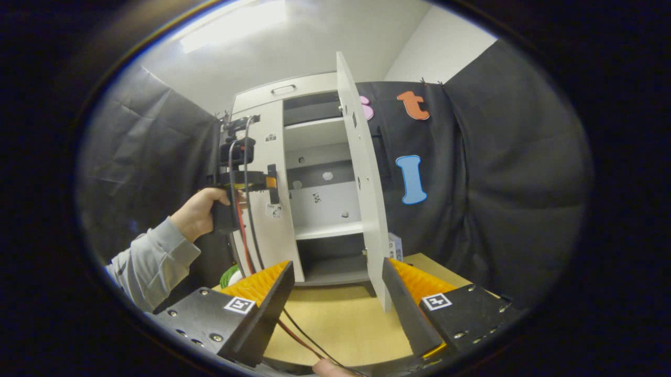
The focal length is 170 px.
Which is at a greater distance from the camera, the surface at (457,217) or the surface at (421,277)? the surface at (457,217)
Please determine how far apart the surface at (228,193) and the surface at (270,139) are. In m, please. ~0.337 metres
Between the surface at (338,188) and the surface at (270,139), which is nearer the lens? the surface at (270,139)
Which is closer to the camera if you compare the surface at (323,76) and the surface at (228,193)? the surface at (228,193)
